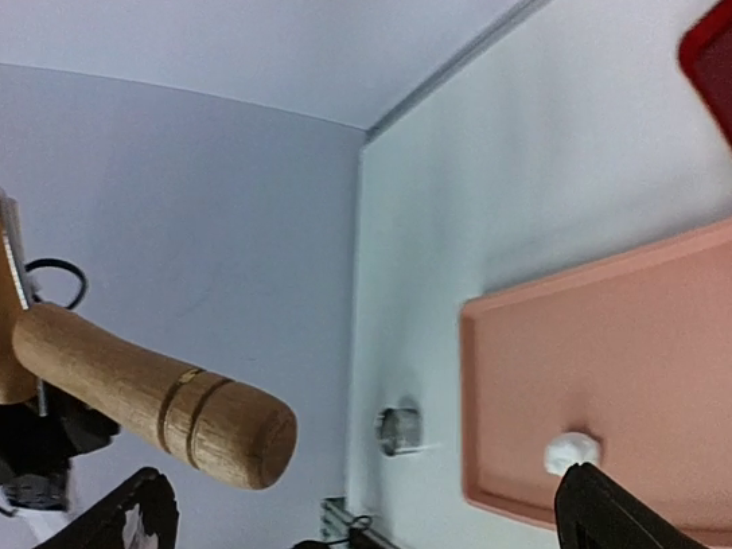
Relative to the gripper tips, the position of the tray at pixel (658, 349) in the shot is higher.
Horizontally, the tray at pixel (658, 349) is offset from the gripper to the right.
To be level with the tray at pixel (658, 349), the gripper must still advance 7.2 inches.
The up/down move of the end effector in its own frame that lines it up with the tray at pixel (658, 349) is 4.3 inches down.
